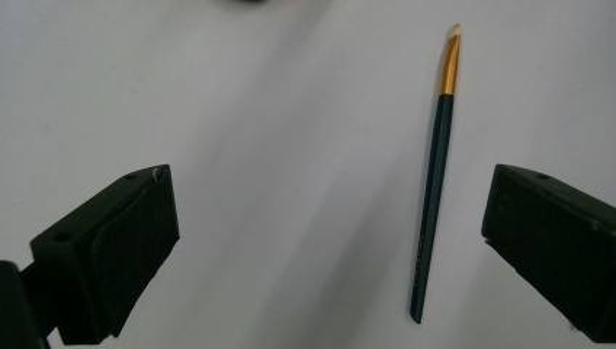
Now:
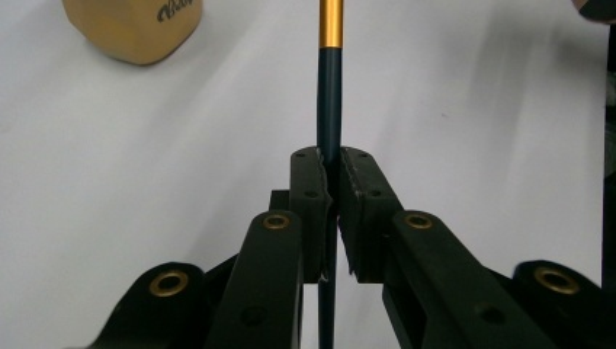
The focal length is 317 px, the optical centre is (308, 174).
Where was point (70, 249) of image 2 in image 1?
[205, 192]
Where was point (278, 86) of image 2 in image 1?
[405, 15]
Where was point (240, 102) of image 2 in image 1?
[362, 37]
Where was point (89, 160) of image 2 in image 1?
[214, 107]
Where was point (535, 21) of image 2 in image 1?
out of view
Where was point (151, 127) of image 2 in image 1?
[270, 70]
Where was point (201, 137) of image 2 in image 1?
[320, 80]
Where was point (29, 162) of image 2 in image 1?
[165, 109]
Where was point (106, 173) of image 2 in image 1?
[231, 120]
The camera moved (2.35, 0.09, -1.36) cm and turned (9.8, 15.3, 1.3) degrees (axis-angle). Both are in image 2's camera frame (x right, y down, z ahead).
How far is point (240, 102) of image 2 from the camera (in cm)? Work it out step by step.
Match in image 1: (362, 37)
Lens distortion: small
Without the rotation = (362, 37) rotated by (-9.8, -15.3, -1.3) degrees = (274, 98)
Disparity in x = 274 - 240 = 34 px
Pixels from centre = 274 - 308 = -34 px
Depth = (focal length · move right - pixels from centre · move ahead) / disparity = (317 · 2.35 - (-34) · (-1.36)) / 34 = (744.95 - 46.24) / 34 = 698.71 / 34 = 20.6 cm
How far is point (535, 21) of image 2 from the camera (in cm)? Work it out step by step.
Match in image 1: out of view, so can't triangulate
Estimated depth ≈ 28.8 cm
